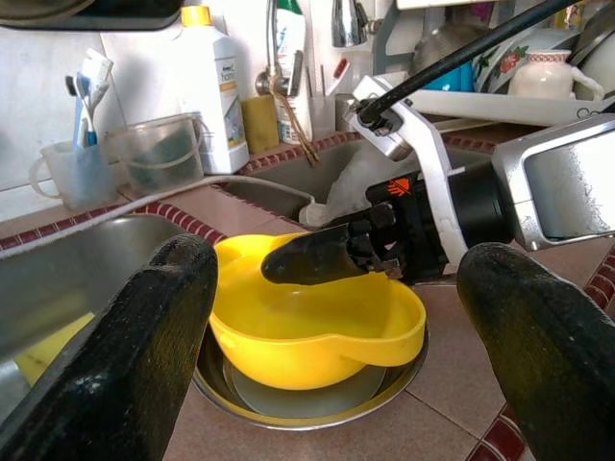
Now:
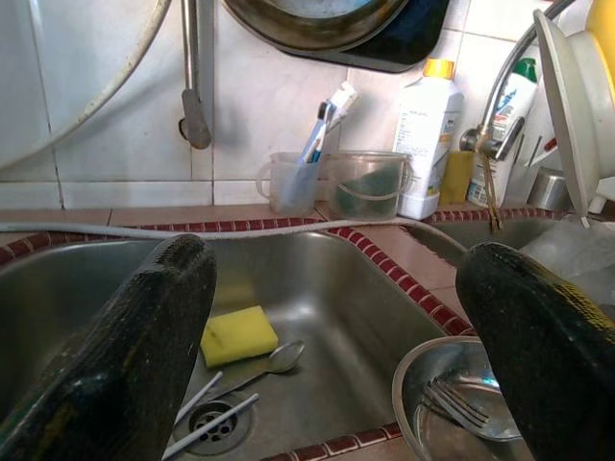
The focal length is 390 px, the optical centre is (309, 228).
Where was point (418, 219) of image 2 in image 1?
[230, 173]
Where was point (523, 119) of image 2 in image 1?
[300, 52]
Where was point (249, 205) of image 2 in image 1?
[40, 211]
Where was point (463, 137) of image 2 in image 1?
[258, 82]
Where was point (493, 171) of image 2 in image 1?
[293, 108]
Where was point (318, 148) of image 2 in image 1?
[90, 128]
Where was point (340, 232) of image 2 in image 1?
[149, 210]
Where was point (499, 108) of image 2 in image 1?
[278, 45]
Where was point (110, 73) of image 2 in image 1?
out of view
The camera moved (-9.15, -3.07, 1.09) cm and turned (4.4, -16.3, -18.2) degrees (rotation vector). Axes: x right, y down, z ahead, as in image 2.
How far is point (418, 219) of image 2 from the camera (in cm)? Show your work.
In image 1: (230, 173)
Lens distortion: small
Without the rotation = (230, 173) rotated by (-4.4, 16.3, 18.2) degrees = (356, 199)
Parallax in x = 356 − 418 = -62 px
Pixels from centre = 356 − 309 = 47 px
Depth = (focal length × move right − pixels from centre × move ahead) ÷ parallax = (390 × (-9.15) − 47 × 1.09) ÷ (-62) = (-3568.5 − 51.23) ÷ (-62) = -3619.73 ÷ (-62) = 58.4 cm
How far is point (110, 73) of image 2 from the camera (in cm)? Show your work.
In image 1: out of view, so can't triangulate
Depth ≈ 45.4 cm
